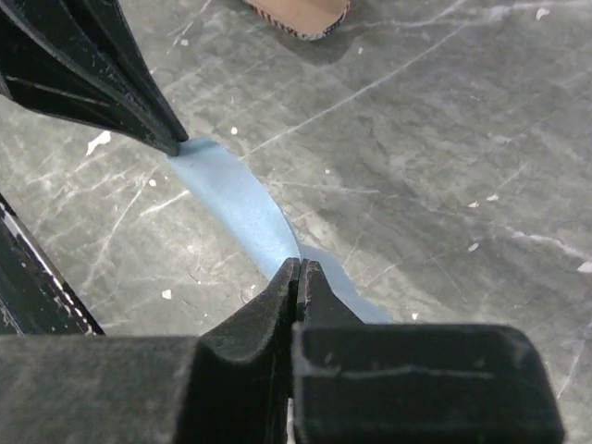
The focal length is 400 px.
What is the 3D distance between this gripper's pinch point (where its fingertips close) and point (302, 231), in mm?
186

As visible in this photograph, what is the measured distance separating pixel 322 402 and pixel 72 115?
0.221m

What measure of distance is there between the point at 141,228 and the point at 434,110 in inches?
11.14

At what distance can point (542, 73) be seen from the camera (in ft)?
0.951

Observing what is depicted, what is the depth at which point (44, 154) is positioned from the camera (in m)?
0.441

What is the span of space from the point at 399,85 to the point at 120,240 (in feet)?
0.960

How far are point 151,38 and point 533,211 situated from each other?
391 millimetres

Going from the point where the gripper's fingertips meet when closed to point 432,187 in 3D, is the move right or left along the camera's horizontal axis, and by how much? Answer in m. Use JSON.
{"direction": "right", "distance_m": 0.103}

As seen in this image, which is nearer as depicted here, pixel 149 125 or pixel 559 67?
pixel 149 125

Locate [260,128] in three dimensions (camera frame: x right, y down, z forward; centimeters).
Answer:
(-3.1, -8.4, 36.1)

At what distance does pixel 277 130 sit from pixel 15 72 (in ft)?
0.670

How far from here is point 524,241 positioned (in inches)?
11.02

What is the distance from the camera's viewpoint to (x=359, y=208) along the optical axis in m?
0.323

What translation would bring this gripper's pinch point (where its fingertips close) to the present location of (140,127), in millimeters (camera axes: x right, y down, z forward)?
(-83, -67, 62)

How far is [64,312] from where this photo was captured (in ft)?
1.332

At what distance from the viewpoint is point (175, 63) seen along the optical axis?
1.316 ft

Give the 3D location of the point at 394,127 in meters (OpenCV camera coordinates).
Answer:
(0.080, -0.077, 0.322)

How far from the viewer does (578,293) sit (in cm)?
26.5

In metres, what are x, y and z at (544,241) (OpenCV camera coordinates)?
(0.178, 0.014, 0.276)

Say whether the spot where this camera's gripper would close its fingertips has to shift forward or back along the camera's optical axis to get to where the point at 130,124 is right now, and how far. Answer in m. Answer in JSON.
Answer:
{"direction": "forward", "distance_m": 0.062}

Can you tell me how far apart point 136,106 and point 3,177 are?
36.1cm

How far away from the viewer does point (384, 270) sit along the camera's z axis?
310 mm

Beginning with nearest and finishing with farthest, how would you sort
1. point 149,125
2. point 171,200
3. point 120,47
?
point 120,47
point 149,125
point 171,200

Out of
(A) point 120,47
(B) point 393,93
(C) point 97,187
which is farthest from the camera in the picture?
(C) point 97,187

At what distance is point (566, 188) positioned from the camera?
0.275 meters

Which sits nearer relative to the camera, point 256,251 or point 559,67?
point 256,251
